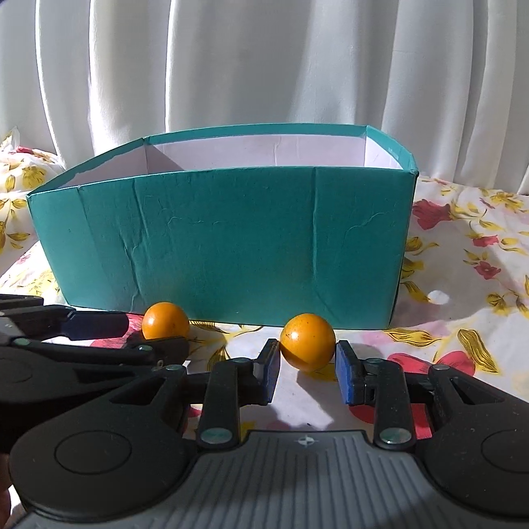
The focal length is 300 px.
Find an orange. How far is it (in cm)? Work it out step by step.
Position in the image: (307, 340)
Edges: (293, 366), (322, 318)
Apparent size = √((322 − 293)² + (366 − 318)²) = 56 px
True size ≈ 2.7 cm
Distance = focal length × true size ÷ apparent size = 300 × 2.7 ÷ 56 = 14.5 cm
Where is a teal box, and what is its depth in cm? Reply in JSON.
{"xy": [255, 224], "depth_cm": 16.3}
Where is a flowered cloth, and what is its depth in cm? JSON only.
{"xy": [513, 292], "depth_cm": 23.5}
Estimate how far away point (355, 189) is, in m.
0.150
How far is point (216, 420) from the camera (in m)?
0.062
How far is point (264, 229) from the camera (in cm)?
16.5
